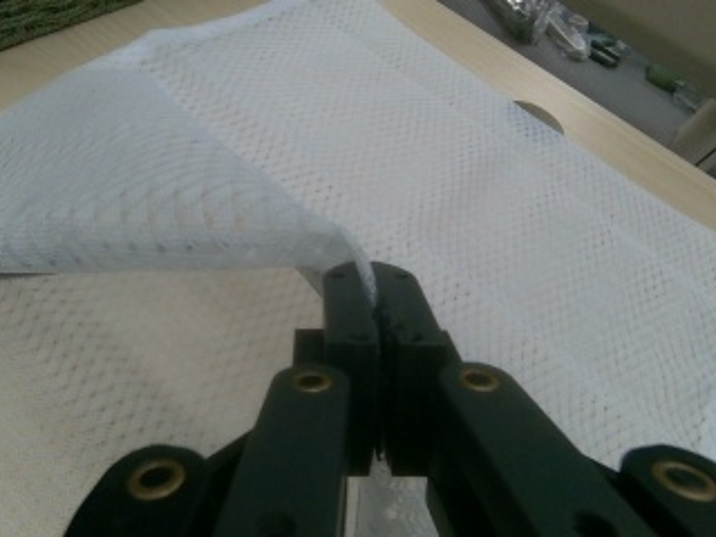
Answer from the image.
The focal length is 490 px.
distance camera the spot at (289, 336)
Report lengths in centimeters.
about 21.6 cm
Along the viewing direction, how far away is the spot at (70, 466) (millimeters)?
about 161 mm
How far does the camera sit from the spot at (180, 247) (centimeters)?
about 15.6 cm
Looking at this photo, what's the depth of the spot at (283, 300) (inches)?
about 8.9 in
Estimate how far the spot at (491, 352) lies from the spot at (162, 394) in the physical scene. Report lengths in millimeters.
about 155 mm
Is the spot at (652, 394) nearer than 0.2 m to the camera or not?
no
